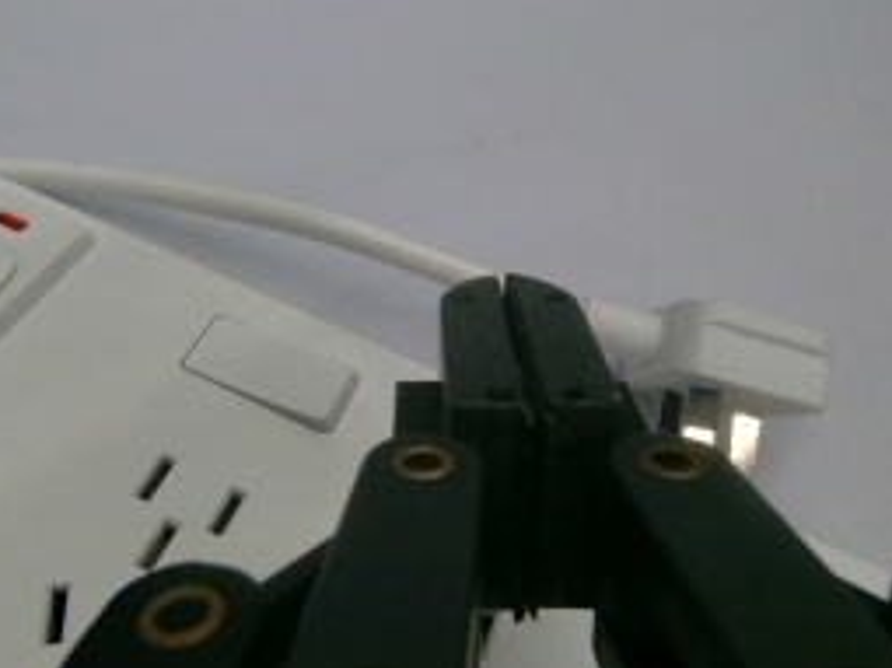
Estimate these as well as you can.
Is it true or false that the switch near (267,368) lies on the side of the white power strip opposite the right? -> False.
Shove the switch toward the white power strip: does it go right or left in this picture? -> Left.
